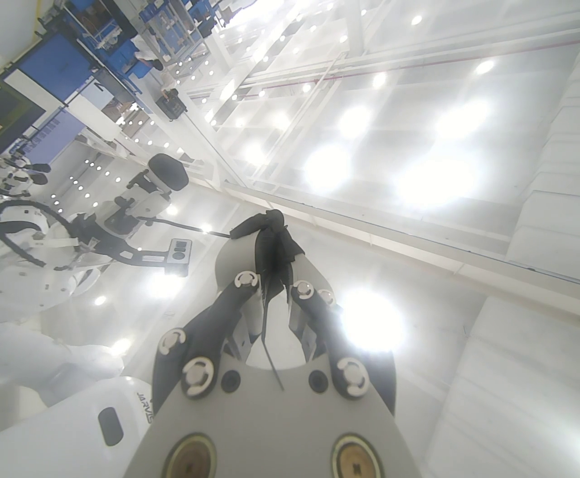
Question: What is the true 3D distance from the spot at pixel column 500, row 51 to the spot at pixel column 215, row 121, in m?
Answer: 6.28 m

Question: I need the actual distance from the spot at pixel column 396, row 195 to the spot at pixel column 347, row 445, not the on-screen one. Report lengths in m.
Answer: 4.11 m

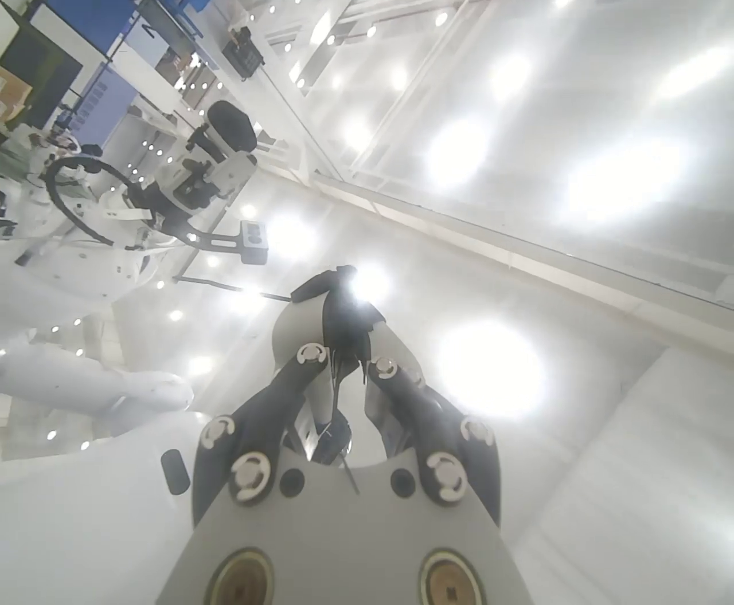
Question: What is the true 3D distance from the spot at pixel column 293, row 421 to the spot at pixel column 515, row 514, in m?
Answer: 5.00 m

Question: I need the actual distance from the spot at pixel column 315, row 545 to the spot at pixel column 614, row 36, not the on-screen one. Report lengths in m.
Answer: 4.91 m

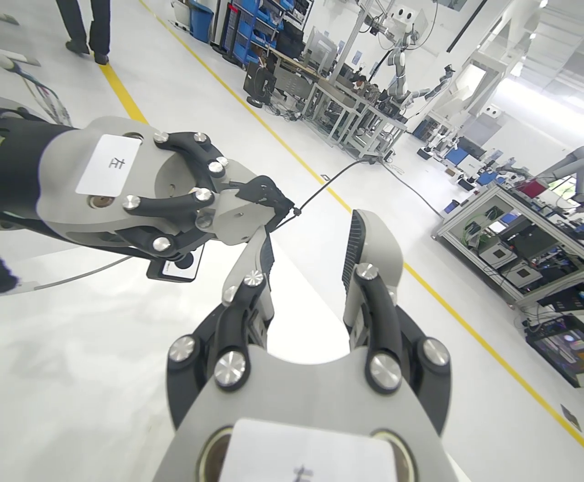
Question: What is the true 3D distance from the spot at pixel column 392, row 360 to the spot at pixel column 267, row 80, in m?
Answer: 4.06 m

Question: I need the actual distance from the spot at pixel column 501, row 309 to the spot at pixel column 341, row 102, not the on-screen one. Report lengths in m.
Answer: 3.59 m

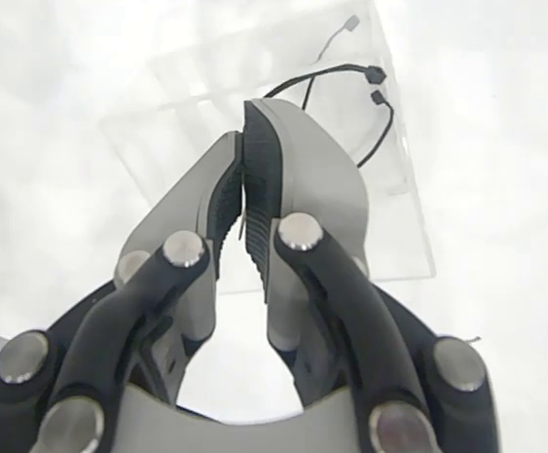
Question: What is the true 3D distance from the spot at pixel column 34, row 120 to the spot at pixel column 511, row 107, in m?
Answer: 0.20 m

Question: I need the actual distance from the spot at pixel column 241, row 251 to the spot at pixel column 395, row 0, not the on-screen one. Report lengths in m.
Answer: 0.14 m

